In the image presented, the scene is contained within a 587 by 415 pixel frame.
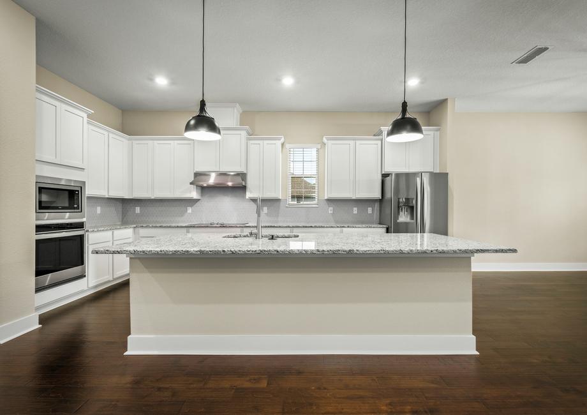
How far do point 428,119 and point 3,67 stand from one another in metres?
6.06

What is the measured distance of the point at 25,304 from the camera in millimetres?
2814

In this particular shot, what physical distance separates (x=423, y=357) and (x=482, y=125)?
5.03 metres

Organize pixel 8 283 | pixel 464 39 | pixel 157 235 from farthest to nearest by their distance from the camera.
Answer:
pixel 157 235
pixel 464 39
pixel 8 283

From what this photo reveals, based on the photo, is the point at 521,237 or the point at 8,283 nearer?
the point at 8,283

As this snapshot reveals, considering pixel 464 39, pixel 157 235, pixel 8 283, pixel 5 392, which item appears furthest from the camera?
pixel 157 235

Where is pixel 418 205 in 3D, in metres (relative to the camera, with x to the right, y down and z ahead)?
(2.02, -0.04, 4.68)

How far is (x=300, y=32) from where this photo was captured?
3102 millimetres

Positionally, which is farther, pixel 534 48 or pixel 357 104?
pixel 357 104

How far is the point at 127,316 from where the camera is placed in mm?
3197

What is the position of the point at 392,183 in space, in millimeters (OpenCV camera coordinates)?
(1641, -398, 4824)

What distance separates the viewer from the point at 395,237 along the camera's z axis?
9.01 feet

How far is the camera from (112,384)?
1.99 meters

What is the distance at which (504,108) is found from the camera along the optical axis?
214 inches

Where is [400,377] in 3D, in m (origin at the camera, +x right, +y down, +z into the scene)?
(0.76, 1.21, 2.06)

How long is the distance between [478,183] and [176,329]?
5732 mm

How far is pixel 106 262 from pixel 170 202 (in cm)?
167

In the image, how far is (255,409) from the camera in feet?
5.70

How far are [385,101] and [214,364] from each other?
185 inches

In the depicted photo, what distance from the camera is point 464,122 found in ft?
18.4

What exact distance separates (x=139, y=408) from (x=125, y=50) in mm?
3710

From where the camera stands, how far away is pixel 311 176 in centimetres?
565
